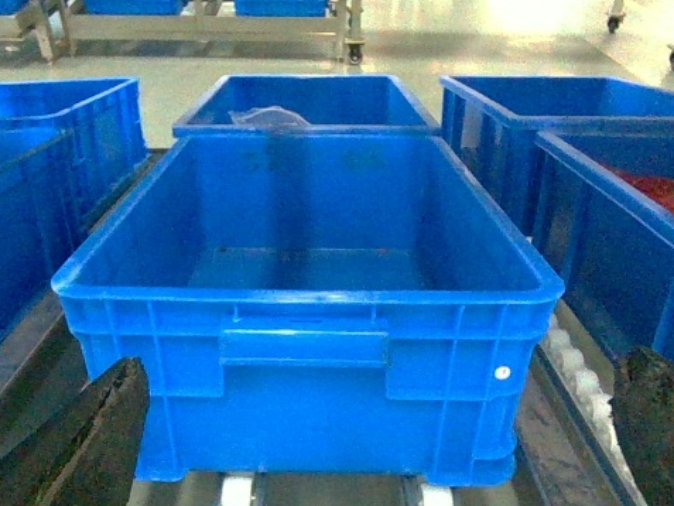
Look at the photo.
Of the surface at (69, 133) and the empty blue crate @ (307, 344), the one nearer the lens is the empty blue crate @ (307, 344).
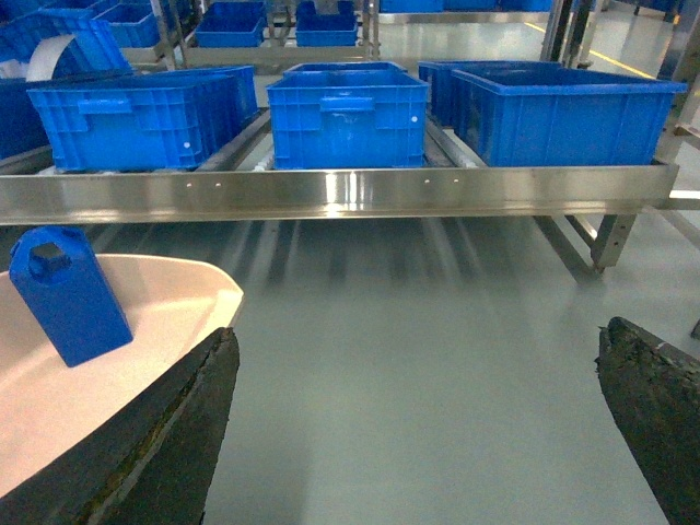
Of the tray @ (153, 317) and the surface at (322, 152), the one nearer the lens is the tray @ (153, 317).
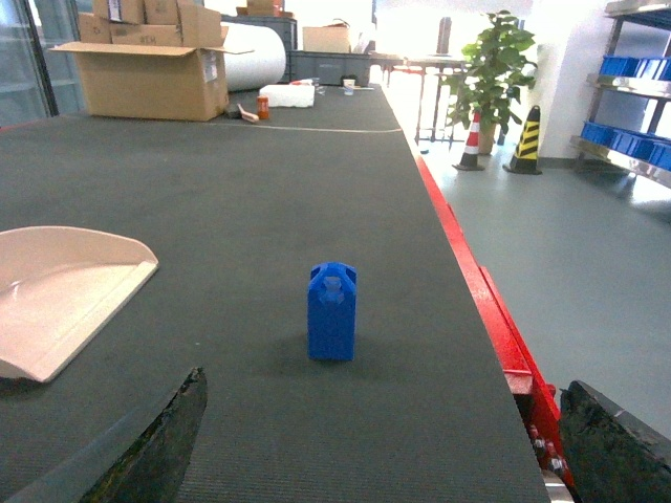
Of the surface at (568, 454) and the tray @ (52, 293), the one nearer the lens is the surface at (568, 454).
